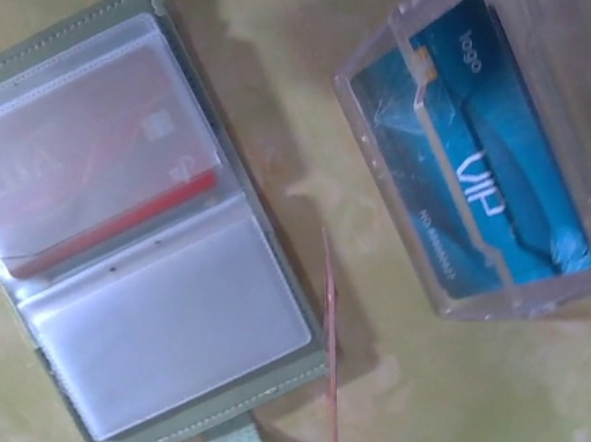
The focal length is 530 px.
> The open card holder at pixel 160,319 — how long is it (inches)? Round it.
6 inches
> Is the width of the open card holder at pixel 160,319 above 6.3 inches?
no
> Report the depth value at the blue card at pixel 484,170. Answer in inches. Round it.
7 inches
